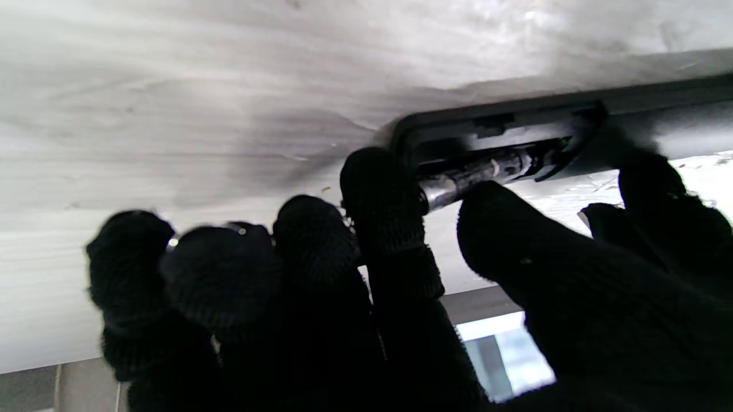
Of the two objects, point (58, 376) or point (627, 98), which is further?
point (58, 376)

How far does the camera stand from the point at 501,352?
52.1cm

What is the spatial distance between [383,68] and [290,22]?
0.071 ft

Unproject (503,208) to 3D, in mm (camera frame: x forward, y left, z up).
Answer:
(76, -34, 0)

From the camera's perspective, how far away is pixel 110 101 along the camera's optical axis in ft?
0.196

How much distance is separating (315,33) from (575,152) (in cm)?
9.1

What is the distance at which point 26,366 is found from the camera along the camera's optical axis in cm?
28.2

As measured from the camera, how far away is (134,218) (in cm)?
6.8

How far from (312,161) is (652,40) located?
0.093 metres

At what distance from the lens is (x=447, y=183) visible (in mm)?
85

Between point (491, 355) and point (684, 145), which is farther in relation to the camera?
point (491, 355)

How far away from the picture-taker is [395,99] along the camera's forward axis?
3.02 inches

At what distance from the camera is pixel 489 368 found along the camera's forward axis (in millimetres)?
504

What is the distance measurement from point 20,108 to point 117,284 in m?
0.037

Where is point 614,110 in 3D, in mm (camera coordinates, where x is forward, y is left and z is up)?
(87, -71, 27)

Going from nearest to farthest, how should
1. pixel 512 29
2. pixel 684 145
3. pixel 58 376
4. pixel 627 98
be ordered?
pixel 512 29 < pixel 627 98 < pixel 684 145 < pixel 58 376

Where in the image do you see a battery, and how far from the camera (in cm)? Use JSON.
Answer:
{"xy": [480, 171], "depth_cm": 8.9}

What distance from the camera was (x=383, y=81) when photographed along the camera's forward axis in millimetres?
70
